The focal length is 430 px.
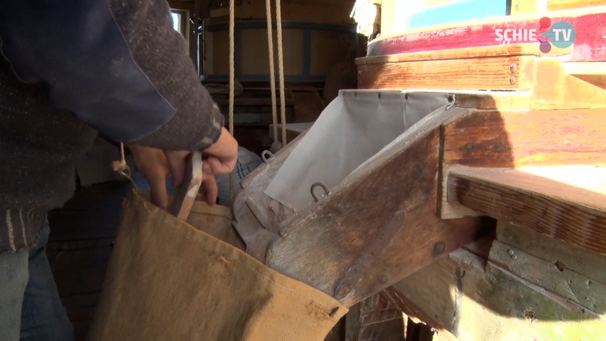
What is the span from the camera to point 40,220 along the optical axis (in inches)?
39.3

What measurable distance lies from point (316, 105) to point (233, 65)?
390cm

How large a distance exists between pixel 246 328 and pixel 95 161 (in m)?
5.03

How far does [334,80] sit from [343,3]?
1.26m

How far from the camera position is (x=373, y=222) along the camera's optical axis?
91 cm

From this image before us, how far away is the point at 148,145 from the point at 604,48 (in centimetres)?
111

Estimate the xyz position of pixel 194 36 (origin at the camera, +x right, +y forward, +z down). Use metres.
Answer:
(-1.72, 6.86, -2.13)

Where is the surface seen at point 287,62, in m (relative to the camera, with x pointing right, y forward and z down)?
(-0.20, 5.68, -1.42)

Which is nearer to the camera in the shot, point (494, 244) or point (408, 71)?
point (494, 244)

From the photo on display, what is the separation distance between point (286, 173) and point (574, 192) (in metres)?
0.78

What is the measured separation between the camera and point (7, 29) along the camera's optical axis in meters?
0.58

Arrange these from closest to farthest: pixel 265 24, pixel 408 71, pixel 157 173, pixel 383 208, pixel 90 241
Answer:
1. pixel 383 208
2. pixel 157 173
3. pixel 408 71
4. pixel 90 241
5. pixel 265 24

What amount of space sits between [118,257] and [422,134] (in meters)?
0.84

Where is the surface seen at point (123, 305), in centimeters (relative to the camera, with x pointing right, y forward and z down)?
(-44, 108, 34)

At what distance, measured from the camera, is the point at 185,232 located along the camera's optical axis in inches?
38.8

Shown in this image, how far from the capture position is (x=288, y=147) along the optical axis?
56.0 inches

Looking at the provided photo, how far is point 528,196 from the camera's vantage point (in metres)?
0.77

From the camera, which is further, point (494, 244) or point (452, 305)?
point (452, 305)

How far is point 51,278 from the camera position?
4.52 feet

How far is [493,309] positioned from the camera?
1039 mm

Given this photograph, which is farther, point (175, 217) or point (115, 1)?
point (175, 217)

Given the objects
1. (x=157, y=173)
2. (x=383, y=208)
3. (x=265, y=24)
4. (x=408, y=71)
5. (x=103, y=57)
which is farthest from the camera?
(x=265, y=24)

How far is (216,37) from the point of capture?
19.4ft
